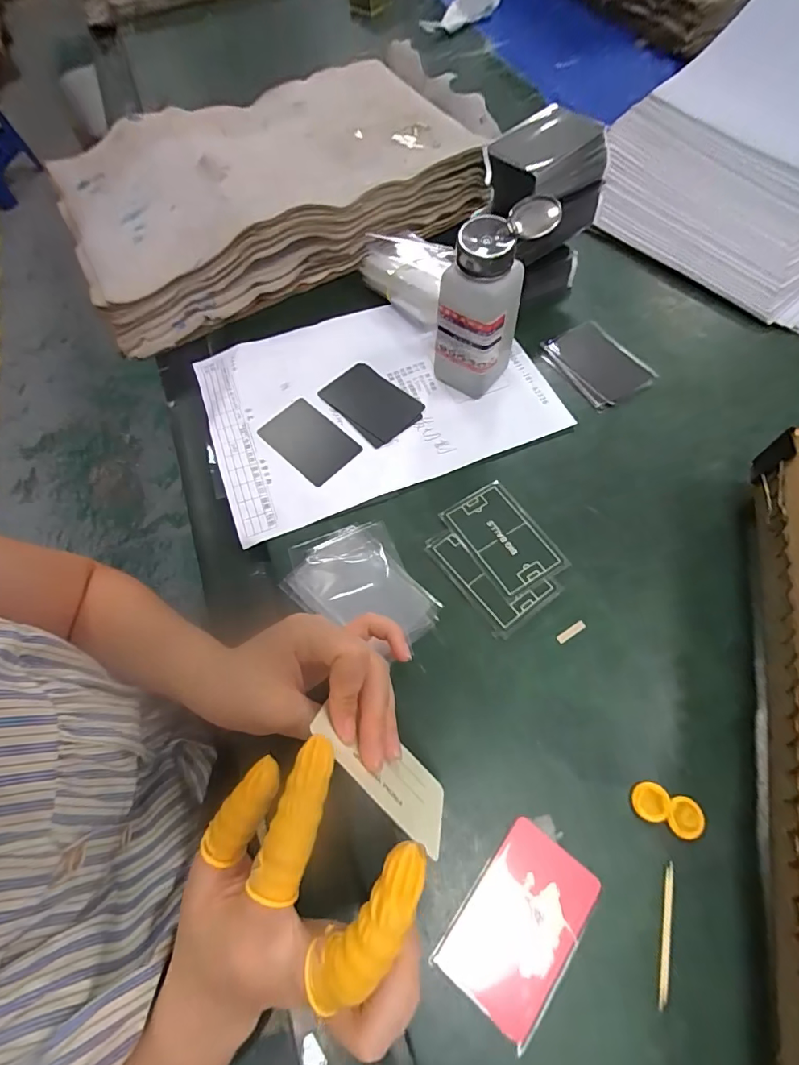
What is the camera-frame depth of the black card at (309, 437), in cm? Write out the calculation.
Opposite edges: (278, 414), (341, 469)
Real size across the view: about 7.4 cm
Size in the image = sqrt((341 - 278)^2 + (469 - 414)^2) = 84 px
Focal length: about 460 px
Distance = focal length * real size / size in the image = 460 * 7.4 / 84 = 40.5 cm
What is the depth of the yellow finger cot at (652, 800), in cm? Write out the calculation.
Opposite edges: (650, 781), (651, 823)
Real size across the view: about 2.5 cm
Size in the image = sqrt((651 - 650)^2 + (823 - 781)^2) = 42 px
Distance = focal length * real size / size in the image = 460 * 2.5 / 42 = 27.4 cm
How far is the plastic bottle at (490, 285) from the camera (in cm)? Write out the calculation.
Opposite edges: (532, 196), (459, 392)
Real size across the view: about 16.7 cm
Size in the image = sqrt((532 - 459)^2 + (392 - 196)^2) = 209 px
Distance = focal length * real size / size in the image = 460 * 16.7 / 209 = 36.8 cm
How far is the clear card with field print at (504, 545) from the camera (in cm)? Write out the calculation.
Opposite edges: (468, 495), (539, 580)
Real size across the view: about 8.5 cm
Size in the image = sqrt((539 - 468)^2 + (580 - 495)^2) = 111 px
Distance = focal length * real size / size in the image = 460 * 8.5 / 111 = 35.2 cm
